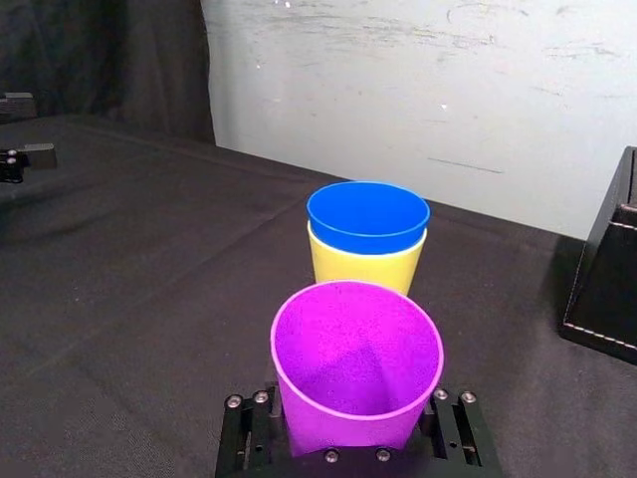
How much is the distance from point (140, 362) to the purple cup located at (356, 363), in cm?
My estimate is 13.7 centimeters.
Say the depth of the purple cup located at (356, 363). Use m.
It's roughly 0.179 meters from the lens.
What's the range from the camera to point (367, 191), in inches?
The camera is 9.2 inches from point (367, 191).
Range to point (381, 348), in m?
That's 0.171 meters.
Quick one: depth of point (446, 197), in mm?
I'd say 688 millimeters.
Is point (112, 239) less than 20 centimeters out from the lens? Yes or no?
No
